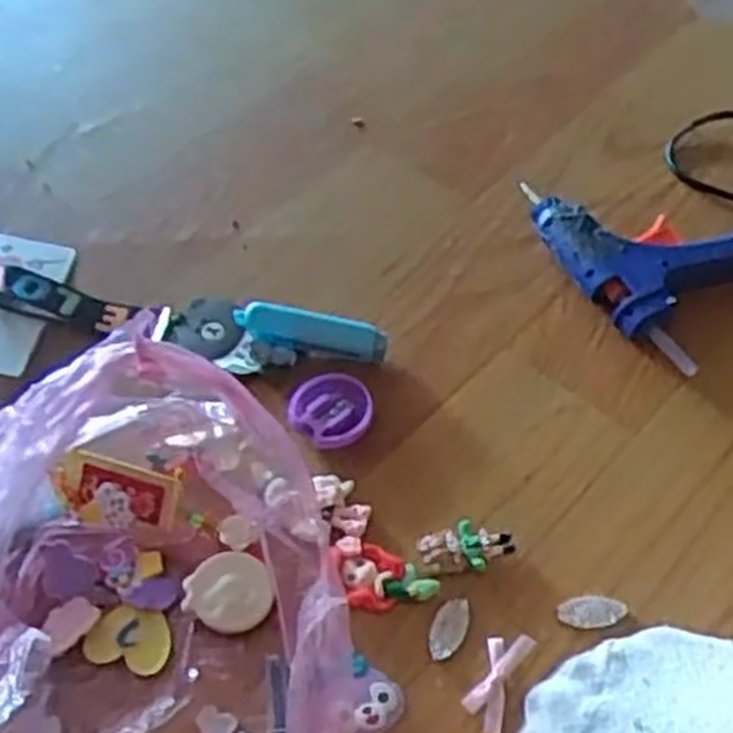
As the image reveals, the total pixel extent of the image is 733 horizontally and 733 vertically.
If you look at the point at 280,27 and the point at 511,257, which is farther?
the point at 280,27

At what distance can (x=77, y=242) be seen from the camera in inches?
23.06

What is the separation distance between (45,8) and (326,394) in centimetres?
42.7

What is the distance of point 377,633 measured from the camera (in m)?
0.43

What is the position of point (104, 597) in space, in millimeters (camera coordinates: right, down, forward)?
(-116, 102, 440)

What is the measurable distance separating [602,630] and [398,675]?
9.1 cm

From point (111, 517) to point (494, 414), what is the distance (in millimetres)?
195

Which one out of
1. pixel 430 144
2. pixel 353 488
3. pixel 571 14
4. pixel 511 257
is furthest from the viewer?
pixel 571 14

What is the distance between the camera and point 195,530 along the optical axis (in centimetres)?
45.4

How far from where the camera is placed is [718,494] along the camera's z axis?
486 mm

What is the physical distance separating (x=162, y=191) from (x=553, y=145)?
0.24 m

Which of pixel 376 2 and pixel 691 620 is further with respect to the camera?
pixel 376 2

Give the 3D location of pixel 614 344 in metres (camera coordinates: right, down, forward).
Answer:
(0.132, -0.012, 0.542)

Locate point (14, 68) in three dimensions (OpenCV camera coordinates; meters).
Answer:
(-0.247, -0.209, 0.707)

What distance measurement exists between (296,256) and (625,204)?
0.656 feet

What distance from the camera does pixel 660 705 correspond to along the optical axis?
1.279 ft

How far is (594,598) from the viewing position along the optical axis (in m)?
0.45

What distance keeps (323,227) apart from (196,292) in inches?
3.44

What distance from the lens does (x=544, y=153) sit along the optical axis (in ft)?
2.09

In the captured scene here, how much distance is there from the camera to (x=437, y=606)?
0.44 meters

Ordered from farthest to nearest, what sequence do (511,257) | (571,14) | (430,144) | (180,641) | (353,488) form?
(571,14)
(430,144)
(511,257)
(353,488)
(180,641)

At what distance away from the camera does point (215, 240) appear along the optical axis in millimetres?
585

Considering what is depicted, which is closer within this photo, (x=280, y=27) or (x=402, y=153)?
(x=402, y=153)
